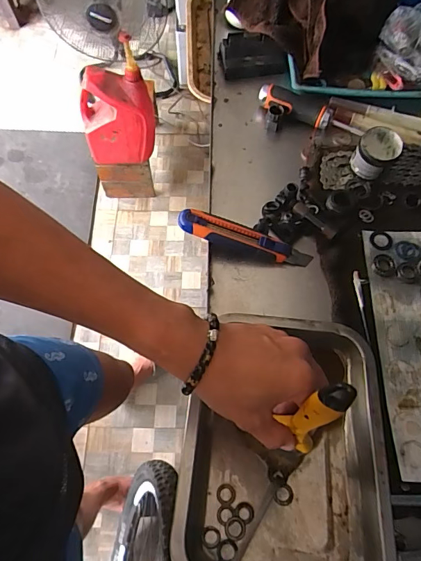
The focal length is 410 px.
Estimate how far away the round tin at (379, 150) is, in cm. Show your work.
Edge pixels: (395, 132), (354, 173)
True size across the line of sight ≈ 8.0 cm
Apparent size = √((395 - 354)² + (173 - 132)²) = 58 px
Depth = focal length × true size / apparent size = 410 × 8.0 / 58 = 56.6 cm
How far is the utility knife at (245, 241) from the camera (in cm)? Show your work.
Edge pixels: (178, 217), (310, 262)
True size across the line of sight ≈ 17.5 cm
Apparent size = √((310 - 178)² + (262 - 217)²) = 139 px
Depth = focal length × true size / apparent size = 410 × 17.5 / 139 = 51.6 cm
